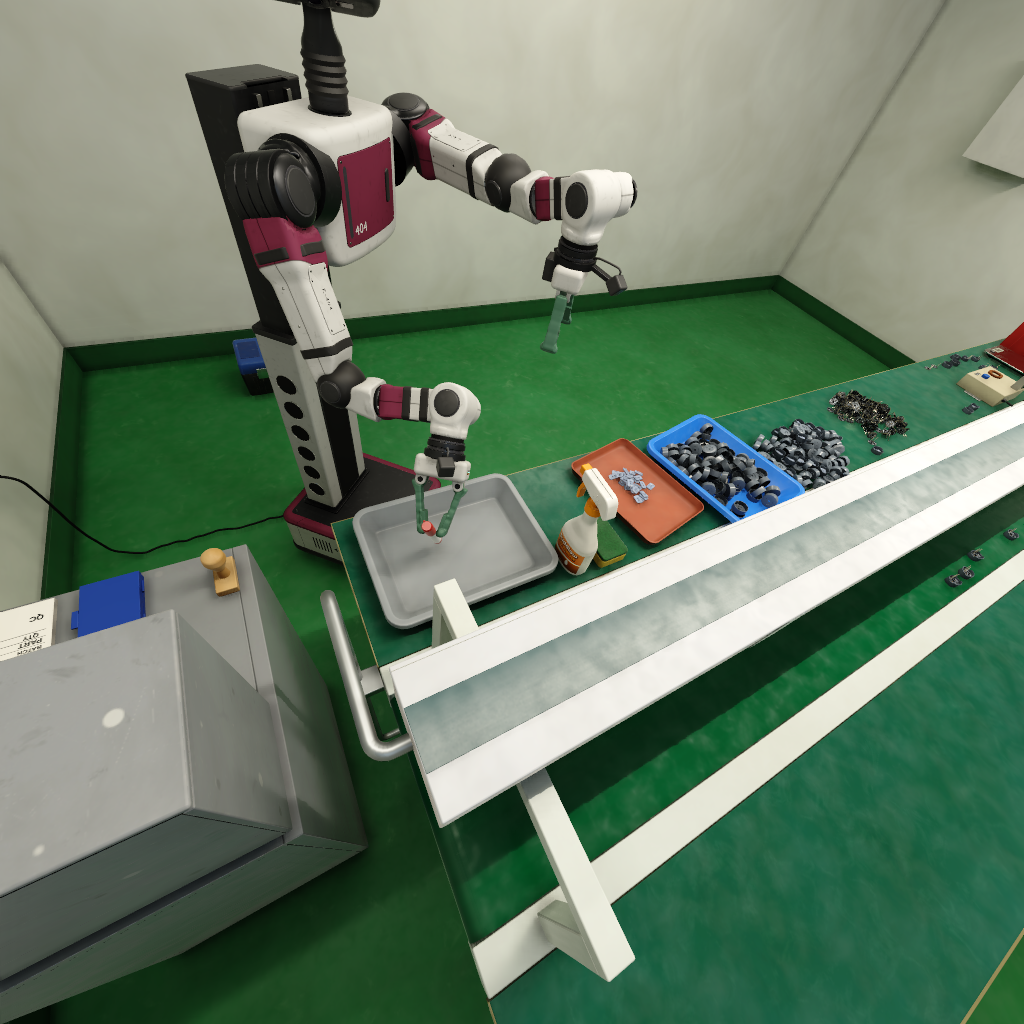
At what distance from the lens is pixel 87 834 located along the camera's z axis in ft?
0.93

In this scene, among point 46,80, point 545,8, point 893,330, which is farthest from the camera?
point 893,330

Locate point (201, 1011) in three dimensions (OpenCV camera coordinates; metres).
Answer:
(-0.665, 1.070, 0.944)

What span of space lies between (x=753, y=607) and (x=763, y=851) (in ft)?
1.35

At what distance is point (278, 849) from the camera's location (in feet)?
1.75

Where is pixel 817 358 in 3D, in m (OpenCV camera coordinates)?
(2.251, -1.131, 3.248)

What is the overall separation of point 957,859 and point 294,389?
5.080 ft

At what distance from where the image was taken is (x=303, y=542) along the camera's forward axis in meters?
1.53

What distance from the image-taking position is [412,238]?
2259 mm

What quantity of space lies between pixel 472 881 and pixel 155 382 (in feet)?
8.04

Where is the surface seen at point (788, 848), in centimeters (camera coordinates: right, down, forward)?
(40.4, 49.1, 64.4)

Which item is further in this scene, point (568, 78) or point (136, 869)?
point (568, 78)

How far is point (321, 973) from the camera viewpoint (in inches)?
39.52

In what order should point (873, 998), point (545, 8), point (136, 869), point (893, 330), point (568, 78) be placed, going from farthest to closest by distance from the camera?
point (893, 330)
point (568, 78)
point (545, 8)
point (873, 998)
point (136, 869)

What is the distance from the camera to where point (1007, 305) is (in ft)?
8.97

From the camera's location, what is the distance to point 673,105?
2.35 meters

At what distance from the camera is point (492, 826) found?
608 mm

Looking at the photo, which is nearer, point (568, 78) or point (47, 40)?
point (47, 40)

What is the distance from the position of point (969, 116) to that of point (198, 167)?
4.22 meters

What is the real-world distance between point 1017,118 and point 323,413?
397.6 cm

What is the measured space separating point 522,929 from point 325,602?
0.48 metres

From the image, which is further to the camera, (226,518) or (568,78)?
(568,78)

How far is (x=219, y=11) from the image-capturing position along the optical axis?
145.8 centimetres
